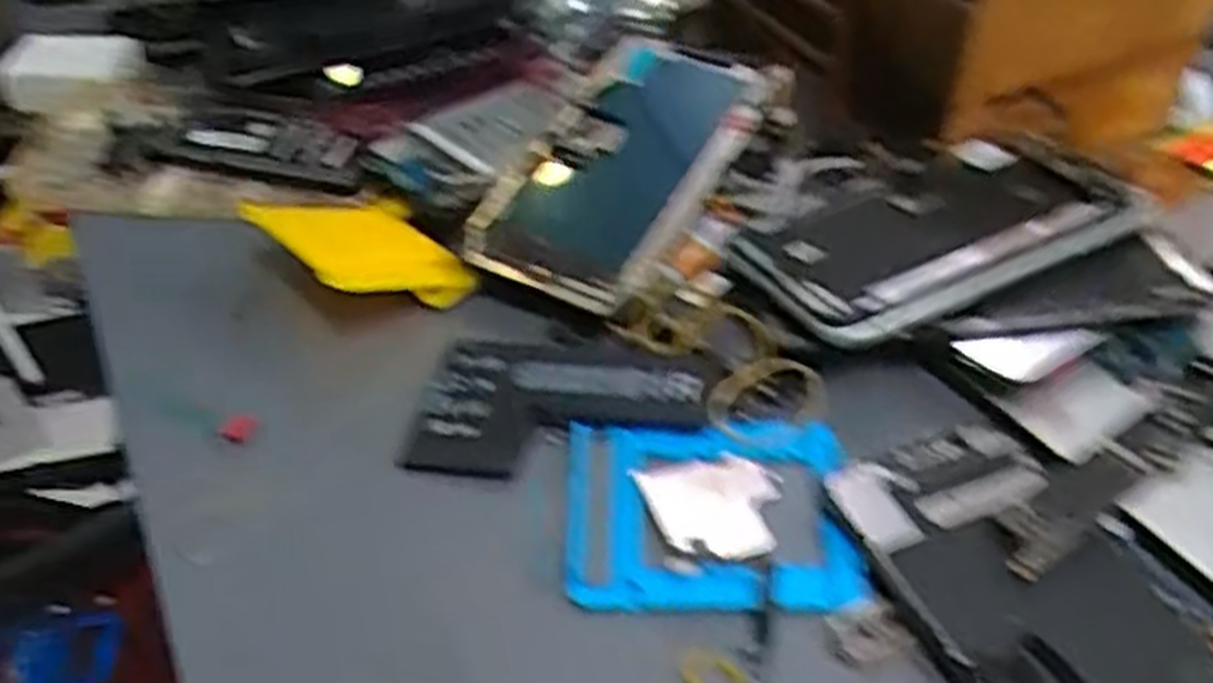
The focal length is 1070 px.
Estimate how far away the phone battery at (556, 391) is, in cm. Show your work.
Edges: (418, 408), (708, 422)
Actual size ≈ 9.5 cm
Apparent size = √((708 - 418)² + (422 - 408)²) = 290 px
Distance from the camera = focal length · actual size / apparent size = 1070 · 9.5 / 290 = 35.1 cm
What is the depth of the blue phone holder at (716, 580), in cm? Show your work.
Edges: (562, 565), (865, 565)
Actual size ≈ 8.9 cm
Apparent size = 865 - 562 = 303 px
Distance from the camera = focal length · actual size / apparent size = 1070 · 8.9 / 303 = 31.4 cm
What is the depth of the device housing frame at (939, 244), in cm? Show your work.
Edges: (727, 265), (1153, 205)
Actual size ≈ 15.4 cm
Apparent size = √((1153 - 727)² + (265 - 205)²) = 430 px
Distance from the camera = focal length · actual size / apparent size = 1070 · 15.4 / 430 = 38.3 cm
